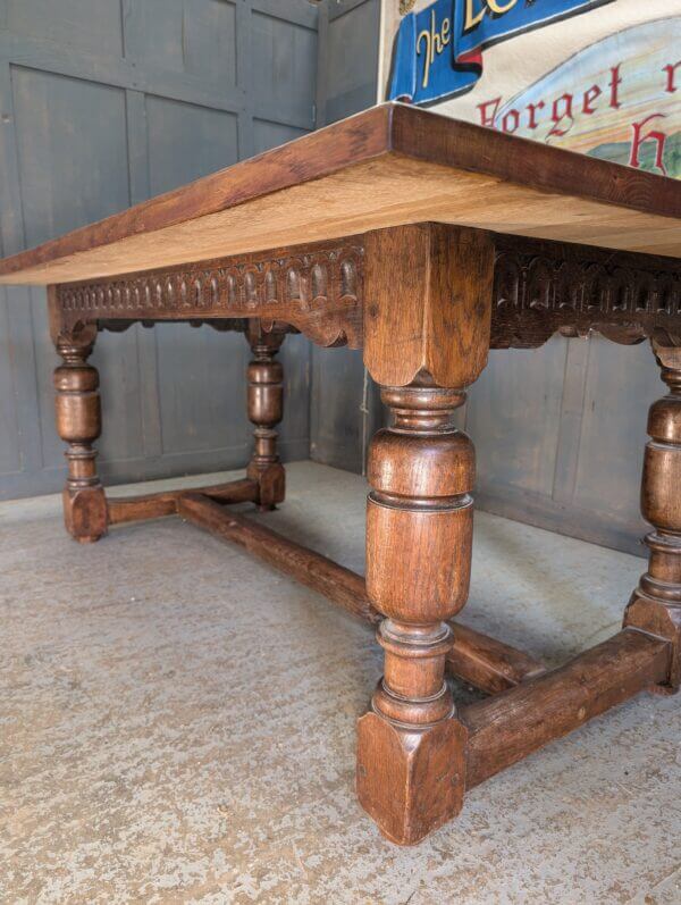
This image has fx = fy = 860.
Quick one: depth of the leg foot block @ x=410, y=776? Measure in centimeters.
Looks like 94.7 cm.
